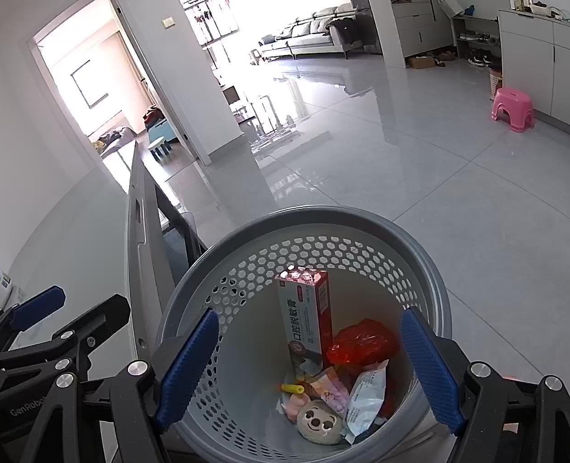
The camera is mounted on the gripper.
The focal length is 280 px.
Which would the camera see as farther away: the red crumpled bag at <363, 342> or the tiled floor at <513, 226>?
The tiled floor.

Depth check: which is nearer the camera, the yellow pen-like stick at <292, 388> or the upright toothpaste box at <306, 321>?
Going with the upright toothpaste box.

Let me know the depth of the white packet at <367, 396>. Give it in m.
Approximately 0.281 m.

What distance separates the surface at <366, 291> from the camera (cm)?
32.0 cm from the camera.

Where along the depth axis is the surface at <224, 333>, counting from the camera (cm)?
About 32.7 cm from the camera.

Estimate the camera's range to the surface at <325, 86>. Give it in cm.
It's roughly 295.2 cm from the lens.

